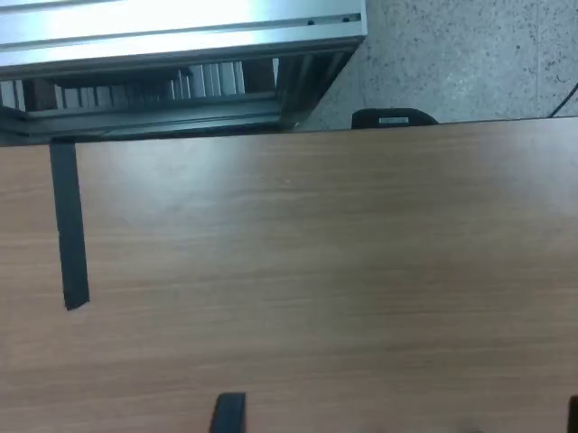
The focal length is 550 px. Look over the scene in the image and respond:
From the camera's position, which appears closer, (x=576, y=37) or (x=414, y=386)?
(x=414, y=386)

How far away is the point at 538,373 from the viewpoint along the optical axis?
55.5 cm

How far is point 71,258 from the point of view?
52.7 centimetres

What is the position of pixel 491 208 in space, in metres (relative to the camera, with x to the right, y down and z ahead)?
(0.198, -0.009, 0.541)

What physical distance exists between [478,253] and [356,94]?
0.73 m

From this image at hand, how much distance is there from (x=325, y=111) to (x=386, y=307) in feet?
2.43

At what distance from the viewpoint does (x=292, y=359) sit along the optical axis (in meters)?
0.54

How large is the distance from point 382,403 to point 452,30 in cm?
92.1

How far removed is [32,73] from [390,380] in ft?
1.45

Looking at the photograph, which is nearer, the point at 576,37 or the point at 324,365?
the point at 324,365

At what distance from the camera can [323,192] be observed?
0.53 metres

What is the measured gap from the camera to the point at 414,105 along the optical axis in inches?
47.91

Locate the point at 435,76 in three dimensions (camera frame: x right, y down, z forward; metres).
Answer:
(0.322, -0.311, 1.213)

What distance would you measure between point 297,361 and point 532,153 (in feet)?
1.00

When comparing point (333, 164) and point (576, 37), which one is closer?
point (333, 164)

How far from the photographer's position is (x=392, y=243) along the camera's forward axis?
21.23 inches

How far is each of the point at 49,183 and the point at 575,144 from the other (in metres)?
0.50

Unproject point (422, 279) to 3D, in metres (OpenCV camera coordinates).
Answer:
(0.132, 0.060, 0.543)

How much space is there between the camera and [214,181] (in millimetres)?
527

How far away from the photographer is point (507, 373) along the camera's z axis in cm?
55.4

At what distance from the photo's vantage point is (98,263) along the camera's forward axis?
52.8 cm
